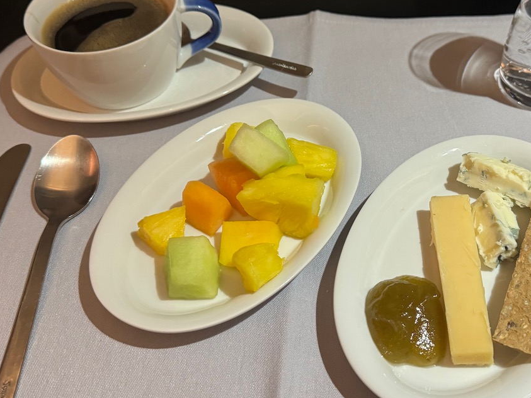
depth from camera for the white saucer
[A] 414 mm
[B] 215 mm
Answer: [A] 414 mm
How far is the white saucer at (177, 95) to the silver spoon at (58, 206)?
[A] 102 mm
[B] 62 mm
[C] 167 mm
Answer: [A] 102 mm
Measure the white saucer for me, longest side.
[A] 161 mm
[B] 330 mm
Answer: [A] 161 mm
